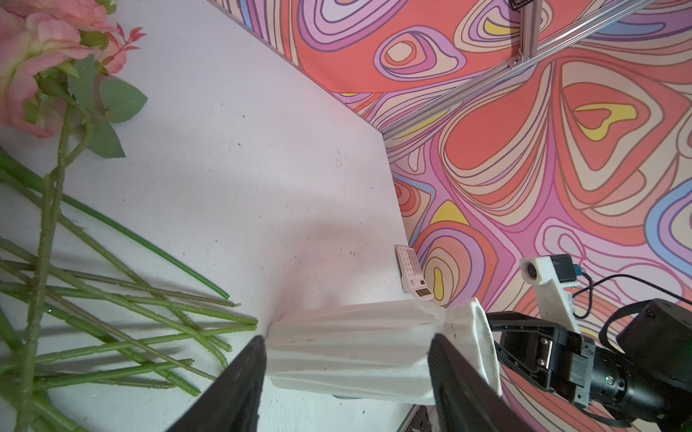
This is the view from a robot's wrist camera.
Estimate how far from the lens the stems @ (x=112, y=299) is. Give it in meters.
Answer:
0.187 meters
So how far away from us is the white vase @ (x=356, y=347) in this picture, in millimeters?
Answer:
212 millimeters
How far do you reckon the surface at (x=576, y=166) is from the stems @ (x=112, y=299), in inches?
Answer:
34.3 inches
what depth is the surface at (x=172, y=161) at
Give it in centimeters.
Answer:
26.7 centimeters
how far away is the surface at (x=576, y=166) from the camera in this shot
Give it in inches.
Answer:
23.6 inches
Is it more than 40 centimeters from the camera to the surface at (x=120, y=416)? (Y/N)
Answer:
N
